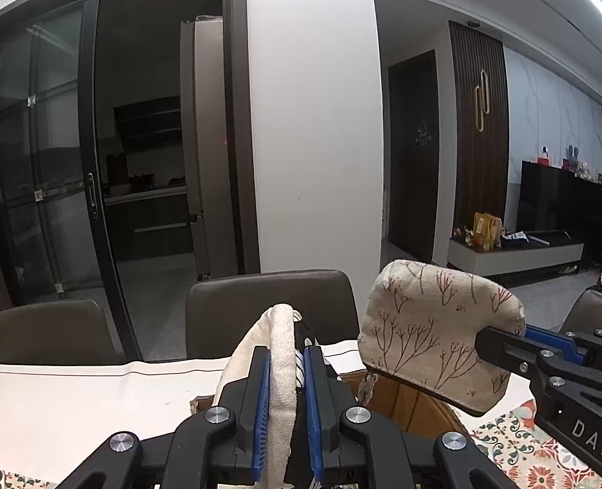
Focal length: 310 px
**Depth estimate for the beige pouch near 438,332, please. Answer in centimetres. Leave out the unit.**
15.9

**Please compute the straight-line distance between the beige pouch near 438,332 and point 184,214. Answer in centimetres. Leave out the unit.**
325.1

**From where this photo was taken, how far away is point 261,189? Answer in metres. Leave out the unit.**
1.312

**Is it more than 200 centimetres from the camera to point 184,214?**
Yep

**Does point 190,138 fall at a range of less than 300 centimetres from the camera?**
Yep

